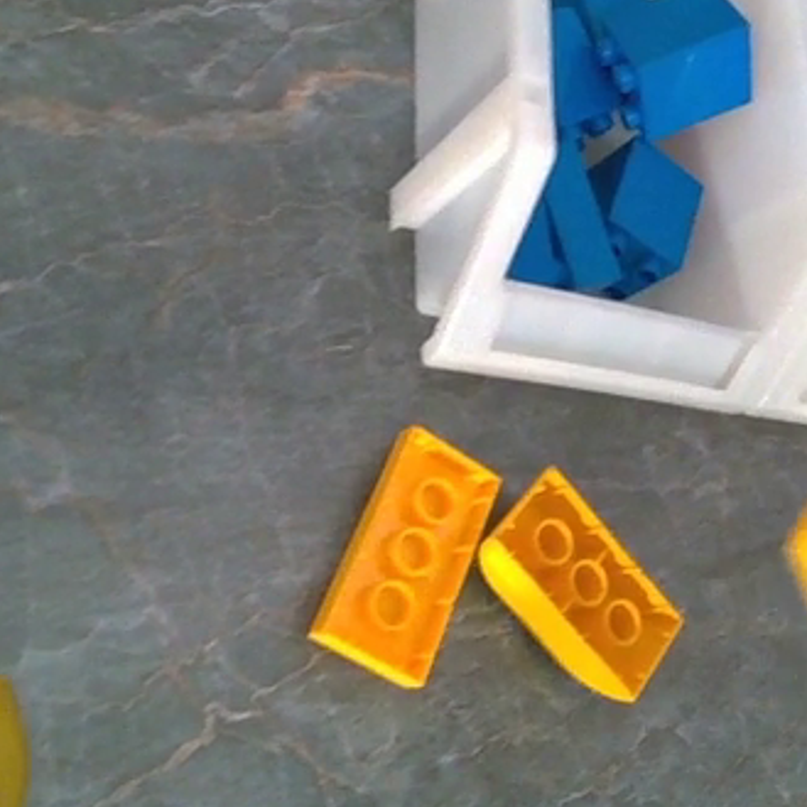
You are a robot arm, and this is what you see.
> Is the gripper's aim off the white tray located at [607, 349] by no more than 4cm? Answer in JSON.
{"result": false}
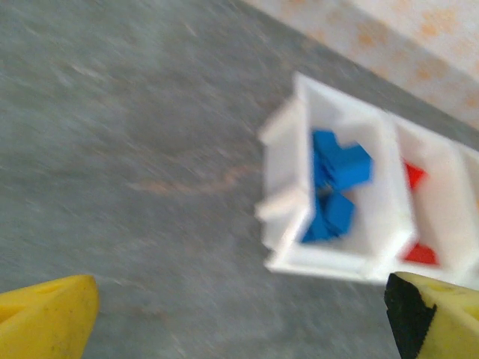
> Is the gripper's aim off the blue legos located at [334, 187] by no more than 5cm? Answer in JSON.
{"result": false}
